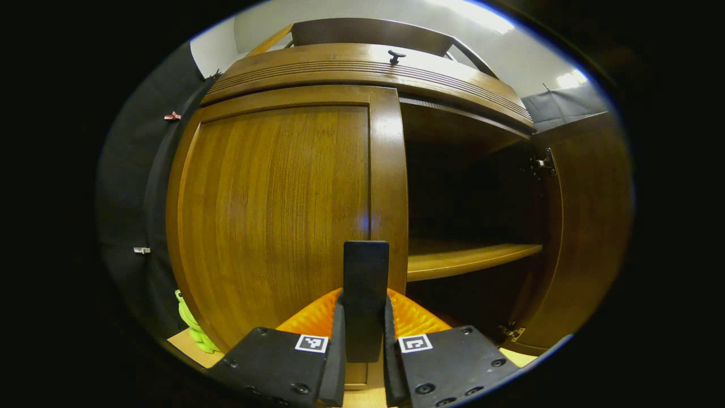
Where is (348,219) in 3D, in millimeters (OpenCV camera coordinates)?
(-10, 13, 147)

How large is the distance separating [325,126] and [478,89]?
24.1cm

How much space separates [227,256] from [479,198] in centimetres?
49.3

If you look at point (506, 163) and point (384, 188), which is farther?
point (506, 163)

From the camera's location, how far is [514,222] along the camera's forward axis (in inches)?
10.11

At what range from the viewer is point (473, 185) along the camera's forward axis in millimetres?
403

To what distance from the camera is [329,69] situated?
155 mm

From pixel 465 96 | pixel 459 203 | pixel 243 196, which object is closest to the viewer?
pixel 243 196

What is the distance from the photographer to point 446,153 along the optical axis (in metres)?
0.348

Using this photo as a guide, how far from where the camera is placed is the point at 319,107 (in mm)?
150

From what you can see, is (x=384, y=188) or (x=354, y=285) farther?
(x=384, y=188)

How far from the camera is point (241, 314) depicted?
0.130m

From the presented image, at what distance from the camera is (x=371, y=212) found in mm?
147

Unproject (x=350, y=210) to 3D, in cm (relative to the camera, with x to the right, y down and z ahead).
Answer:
(-0.8, 0.4, 14.7)

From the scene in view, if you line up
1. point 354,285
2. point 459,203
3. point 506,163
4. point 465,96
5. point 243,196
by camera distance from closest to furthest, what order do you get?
point 354,285 < point 243,196 < point 465,96 < point 506,163 < point 459,203

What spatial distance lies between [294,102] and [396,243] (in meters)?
0.183

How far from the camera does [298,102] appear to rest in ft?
0.483

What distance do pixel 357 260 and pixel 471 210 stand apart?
1.377ft

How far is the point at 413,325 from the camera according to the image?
3.01 inches

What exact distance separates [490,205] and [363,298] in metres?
0.379

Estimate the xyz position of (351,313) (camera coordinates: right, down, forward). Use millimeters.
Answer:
(-6, 82, 102)

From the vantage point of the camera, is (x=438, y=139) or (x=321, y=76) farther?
(x=438, y=139)

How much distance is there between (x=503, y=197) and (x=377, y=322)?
1.184ft
